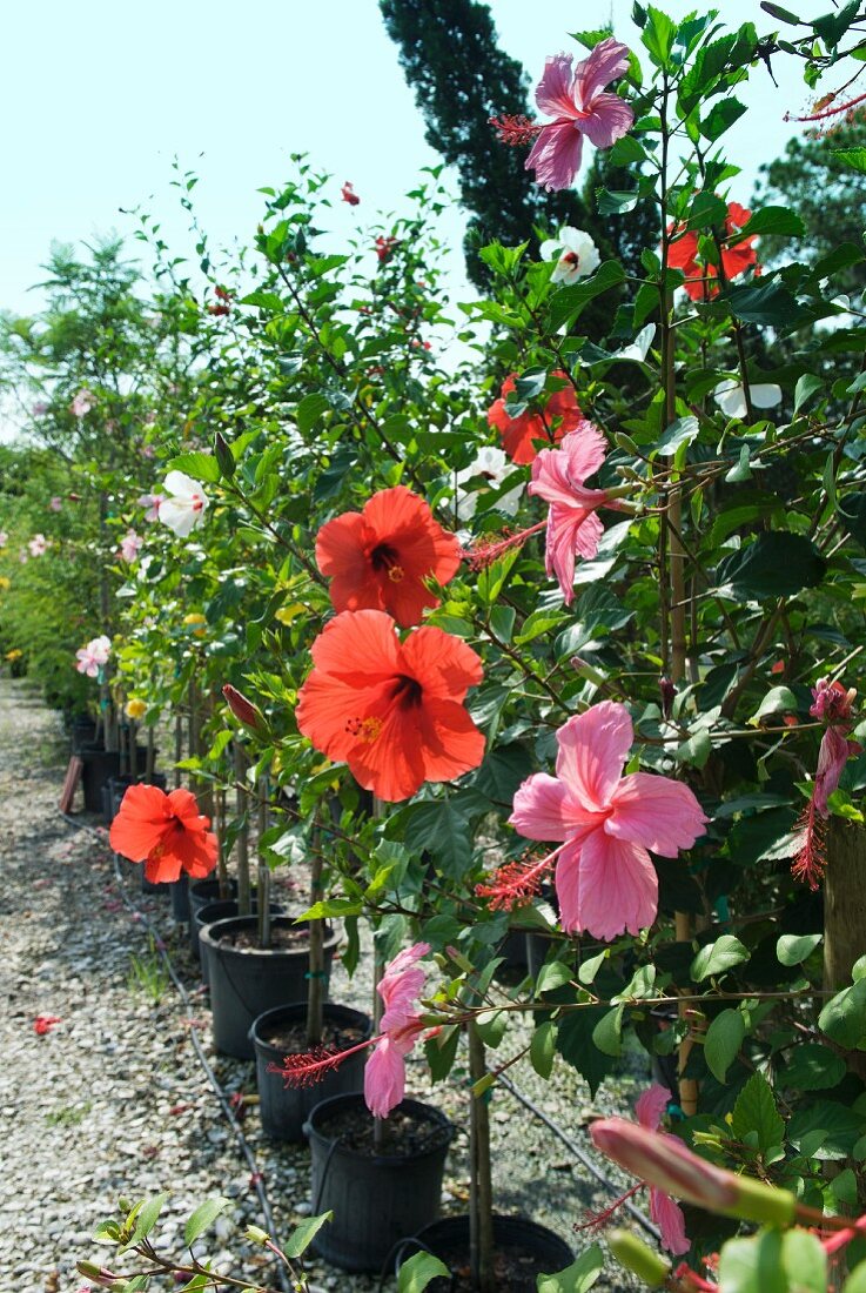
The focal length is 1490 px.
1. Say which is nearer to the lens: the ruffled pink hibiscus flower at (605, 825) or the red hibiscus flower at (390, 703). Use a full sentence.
Of the ruffled pink hibiscus flower at (605, 825) and the red hibiscus flower at (390, 703), the camera is closer to the ruffled pink hibiscus flower.
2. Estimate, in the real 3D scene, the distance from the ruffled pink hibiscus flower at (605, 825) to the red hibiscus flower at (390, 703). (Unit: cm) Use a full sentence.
From the ruffled pink hibiscus flower at (605, 825) to the red hibiscus flower at (390, 703) it is 25.4 centimetres.
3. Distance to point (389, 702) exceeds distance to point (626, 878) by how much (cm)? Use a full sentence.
Point (389, 702) sits deeper in the scene than point (626, 878), by 18.5 centimetres.
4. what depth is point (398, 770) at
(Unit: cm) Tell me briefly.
The depth at point (398, 770) is 116.4 centimetres.
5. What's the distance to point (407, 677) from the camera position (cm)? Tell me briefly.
Point (407, 677) is at a depth of 115.1 centimetres.
